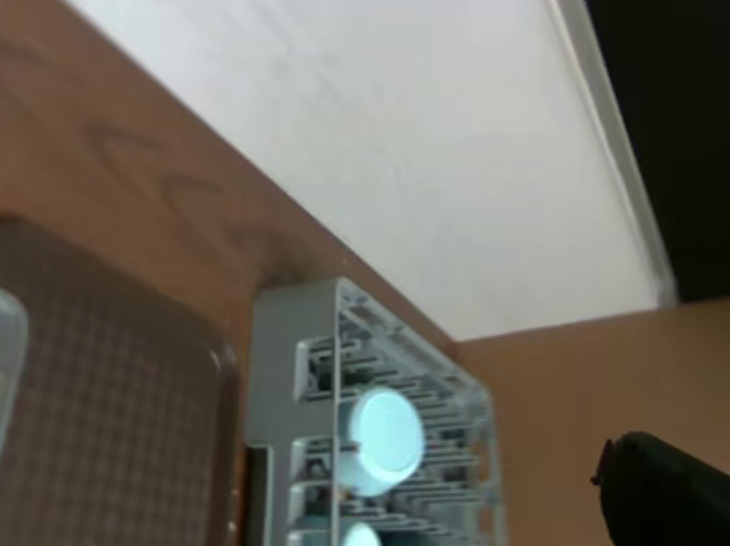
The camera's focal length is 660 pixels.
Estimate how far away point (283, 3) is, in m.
0.567
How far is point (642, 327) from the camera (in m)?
1.092
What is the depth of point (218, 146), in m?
0.724
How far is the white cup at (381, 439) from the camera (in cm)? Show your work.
True size ≈ 10.7 cm
Endpoints: (379, 495), (383, 388)
Apparent size = √((383 - 379)² + (495 - 388)²) = 107 px
Distance = focal length · true size / apparent size = 660 · 10.7 / 107 = 66.0 cm
